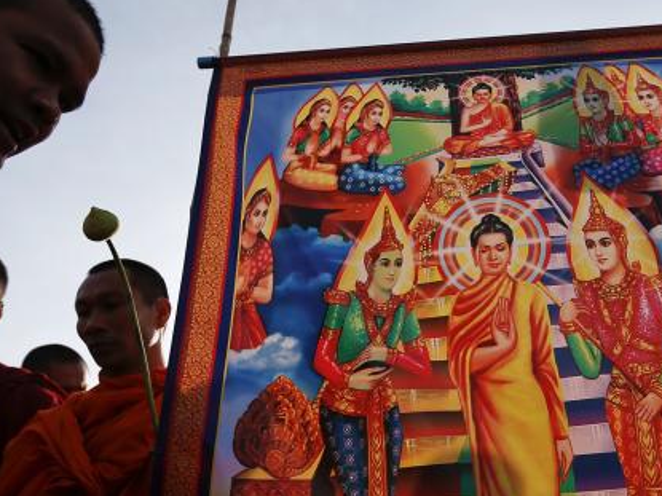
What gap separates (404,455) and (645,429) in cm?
87

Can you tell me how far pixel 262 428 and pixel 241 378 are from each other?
0.70ft

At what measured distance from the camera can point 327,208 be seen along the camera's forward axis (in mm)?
2998

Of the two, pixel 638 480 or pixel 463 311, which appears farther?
pixel 463 311

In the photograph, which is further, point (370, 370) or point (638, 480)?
point (370, 370)

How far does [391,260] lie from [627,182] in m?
1.06

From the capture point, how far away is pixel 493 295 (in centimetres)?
265

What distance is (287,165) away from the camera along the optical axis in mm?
3148

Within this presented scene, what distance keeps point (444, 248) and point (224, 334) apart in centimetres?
94

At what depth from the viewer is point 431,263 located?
278cm

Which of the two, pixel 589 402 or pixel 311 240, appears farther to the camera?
pixel 311 240

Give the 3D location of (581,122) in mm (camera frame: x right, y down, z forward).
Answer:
(1134, -572, 2964)

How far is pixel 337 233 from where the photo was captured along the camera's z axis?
2.93 metres

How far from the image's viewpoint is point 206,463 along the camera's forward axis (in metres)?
2.52

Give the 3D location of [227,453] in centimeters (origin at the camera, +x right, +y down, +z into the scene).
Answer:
(-35, 75, 253)

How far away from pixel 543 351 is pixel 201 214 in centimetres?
155

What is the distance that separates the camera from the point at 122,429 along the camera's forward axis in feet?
9.45

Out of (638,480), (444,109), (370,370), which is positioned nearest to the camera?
(638,480)

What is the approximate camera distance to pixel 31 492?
282 cm

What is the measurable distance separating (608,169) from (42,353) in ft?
13.2

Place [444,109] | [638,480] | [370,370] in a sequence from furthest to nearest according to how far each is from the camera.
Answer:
1. [444,109]
2. [370,370]
3. [638,480]

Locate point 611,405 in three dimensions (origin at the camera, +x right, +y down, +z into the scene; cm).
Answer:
(102, 57, 230)

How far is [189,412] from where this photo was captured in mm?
2634
